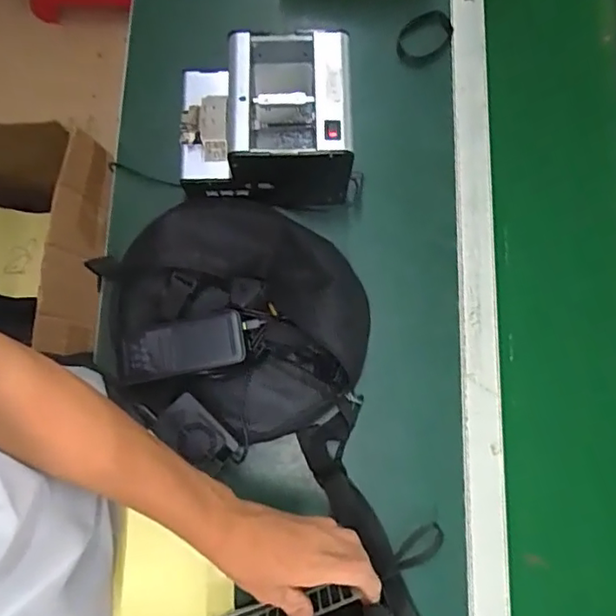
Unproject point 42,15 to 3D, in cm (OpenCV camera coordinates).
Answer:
(-73.4, -80.7, 156.5)

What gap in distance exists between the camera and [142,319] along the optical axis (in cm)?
62.1

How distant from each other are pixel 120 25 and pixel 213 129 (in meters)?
1.154

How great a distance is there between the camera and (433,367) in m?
0.638

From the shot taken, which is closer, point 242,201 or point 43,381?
point 43,381

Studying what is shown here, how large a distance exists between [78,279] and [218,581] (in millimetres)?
438

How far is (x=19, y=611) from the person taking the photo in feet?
1.205

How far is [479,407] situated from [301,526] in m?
0.240

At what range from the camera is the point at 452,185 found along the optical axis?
0.662 m

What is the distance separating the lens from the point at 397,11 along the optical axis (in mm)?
702

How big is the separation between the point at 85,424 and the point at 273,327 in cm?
24.0

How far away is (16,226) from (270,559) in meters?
0.781

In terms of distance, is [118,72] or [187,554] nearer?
[187,554]

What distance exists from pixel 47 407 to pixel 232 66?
34.6 cm

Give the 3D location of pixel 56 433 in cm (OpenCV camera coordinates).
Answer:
(-17.2, 8.4, 40.8)

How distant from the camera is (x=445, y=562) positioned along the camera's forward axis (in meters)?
0.610

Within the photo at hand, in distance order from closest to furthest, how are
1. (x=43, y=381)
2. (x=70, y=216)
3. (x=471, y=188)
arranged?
(x=43, y=381) < (x=471, y=188) < (x=70, y=216)

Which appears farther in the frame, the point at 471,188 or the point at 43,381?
the point at 471,188

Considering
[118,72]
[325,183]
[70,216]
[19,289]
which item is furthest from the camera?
[118,72]

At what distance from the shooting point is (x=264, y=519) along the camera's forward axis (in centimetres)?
50.8

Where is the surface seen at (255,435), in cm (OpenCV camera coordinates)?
(-5.6, 13.3, 63.0)

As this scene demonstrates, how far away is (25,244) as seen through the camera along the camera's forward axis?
101.1cm

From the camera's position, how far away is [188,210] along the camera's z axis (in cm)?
61.8
